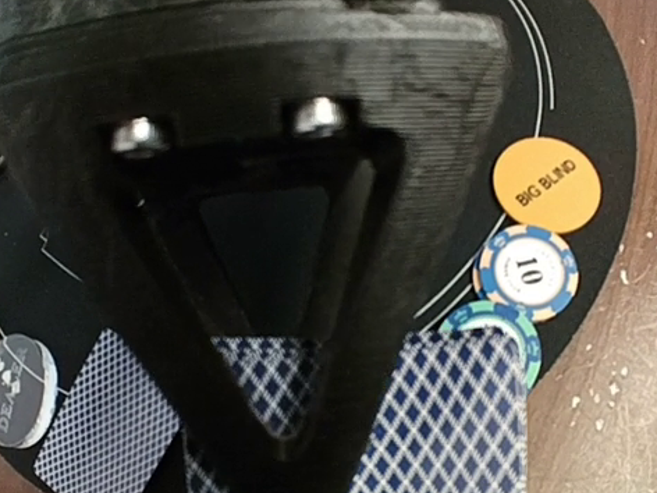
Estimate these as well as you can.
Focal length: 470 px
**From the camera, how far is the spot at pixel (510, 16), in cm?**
roughly 23.9 centimetres

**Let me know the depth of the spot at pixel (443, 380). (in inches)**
roughly 2.7 inches

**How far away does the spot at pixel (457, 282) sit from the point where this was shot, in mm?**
roughly 181 millimetres

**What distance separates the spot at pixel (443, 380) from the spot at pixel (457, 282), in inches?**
roughly 4.6 inches

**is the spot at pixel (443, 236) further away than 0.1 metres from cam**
no

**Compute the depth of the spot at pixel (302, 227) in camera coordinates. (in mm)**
roughly 207 millimetres

